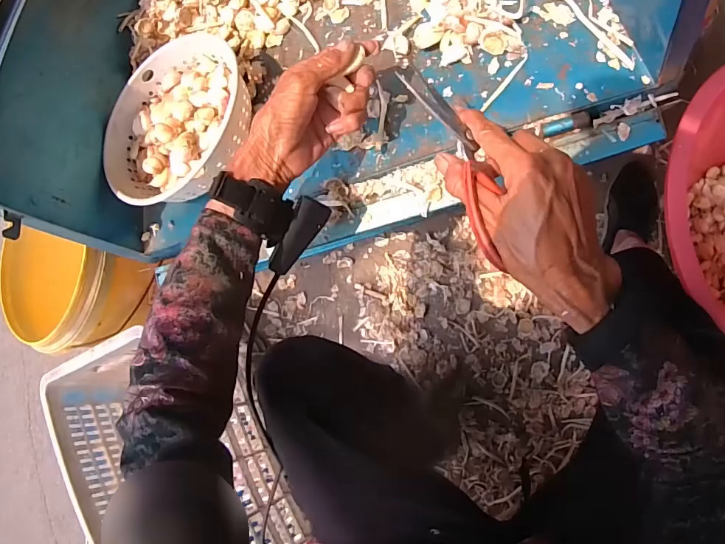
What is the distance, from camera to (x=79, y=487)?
1.992ft

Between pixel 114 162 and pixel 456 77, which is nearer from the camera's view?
pixel 456 77

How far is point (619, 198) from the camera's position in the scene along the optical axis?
65.7 cm

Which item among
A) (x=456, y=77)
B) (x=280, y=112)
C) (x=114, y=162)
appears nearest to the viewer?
(x=280, y=112)

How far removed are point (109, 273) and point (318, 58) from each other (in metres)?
0.476

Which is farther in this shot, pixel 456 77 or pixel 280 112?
pixel 456 77

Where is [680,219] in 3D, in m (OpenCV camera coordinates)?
(0.316, -0.040, 0.371)

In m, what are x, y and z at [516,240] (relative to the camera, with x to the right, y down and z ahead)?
(0.095, -0.018, 0.268)

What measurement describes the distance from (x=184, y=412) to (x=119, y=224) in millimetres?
306

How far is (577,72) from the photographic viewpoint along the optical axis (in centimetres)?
36.6

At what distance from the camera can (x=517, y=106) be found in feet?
1.254

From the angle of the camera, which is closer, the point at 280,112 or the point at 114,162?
the point at 280,112

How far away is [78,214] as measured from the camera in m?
0.433

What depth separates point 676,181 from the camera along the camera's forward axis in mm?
368

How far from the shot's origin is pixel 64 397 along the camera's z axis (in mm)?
667

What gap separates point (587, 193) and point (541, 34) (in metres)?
0.224

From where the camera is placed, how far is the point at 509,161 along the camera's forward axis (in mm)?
269

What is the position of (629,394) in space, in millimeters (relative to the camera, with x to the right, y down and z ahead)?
(169, 86, 250)

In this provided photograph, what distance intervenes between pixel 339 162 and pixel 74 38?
0.395m

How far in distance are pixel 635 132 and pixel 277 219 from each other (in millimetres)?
333

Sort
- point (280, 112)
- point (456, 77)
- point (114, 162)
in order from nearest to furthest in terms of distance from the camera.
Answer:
point (280, 112)
point (456, 77)
point (114, 162)

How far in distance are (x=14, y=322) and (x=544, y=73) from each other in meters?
0.894

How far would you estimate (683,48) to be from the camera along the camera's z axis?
0.278 metres
